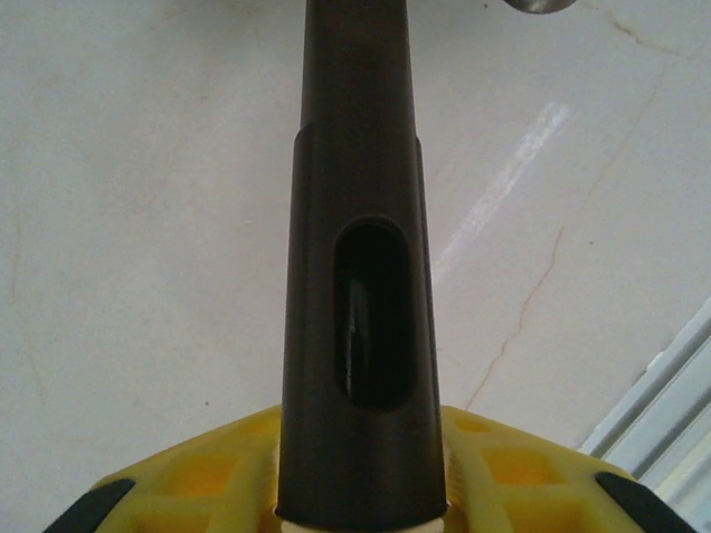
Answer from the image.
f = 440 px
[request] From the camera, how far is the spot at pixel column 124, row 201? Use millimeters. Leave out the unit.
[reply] 157
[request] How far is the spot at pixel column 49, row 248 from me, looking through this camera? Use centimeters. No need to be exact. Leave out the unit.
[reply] 16
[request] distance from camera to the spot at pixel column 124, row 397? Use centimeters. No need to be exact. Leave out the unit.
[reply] 18
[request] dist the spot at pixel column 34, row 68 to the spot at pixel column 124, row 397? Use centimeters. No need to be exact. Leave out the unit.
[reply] 12
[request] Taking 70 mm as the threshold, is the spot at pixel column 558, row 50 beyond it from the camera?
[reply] yes
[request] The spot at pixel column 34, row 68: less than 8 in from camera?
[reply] yes
